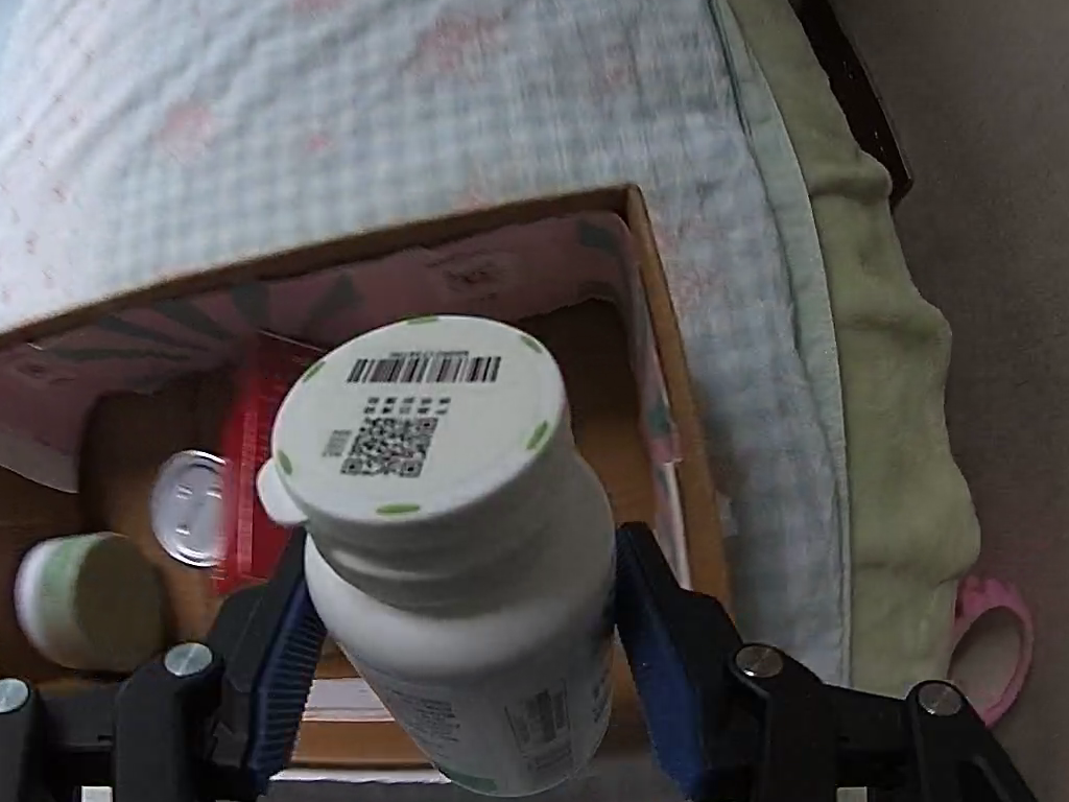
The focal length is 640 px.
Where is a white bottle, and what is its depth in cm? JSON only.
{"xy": [458, 558], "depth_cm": 7.6}
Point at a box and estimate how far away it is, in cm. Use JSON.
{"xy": [76, 407], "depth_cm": 30.5}
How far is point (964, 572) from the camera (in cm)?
24.3
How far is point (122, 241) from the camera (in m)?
0.342
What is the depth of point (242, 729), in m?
0.065
